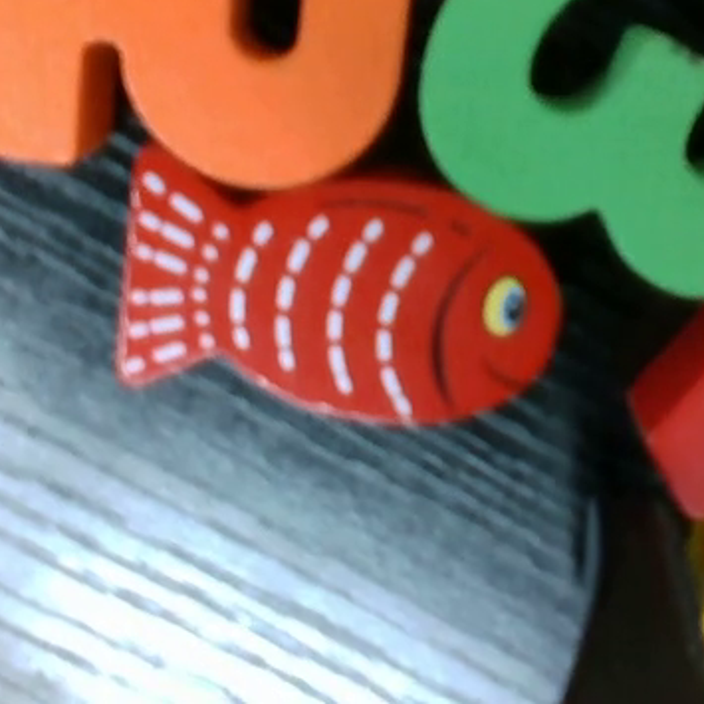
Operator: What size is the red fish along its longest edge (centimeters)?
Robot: 4.1
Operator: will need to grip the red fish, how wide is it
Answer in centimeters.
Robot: 2.3
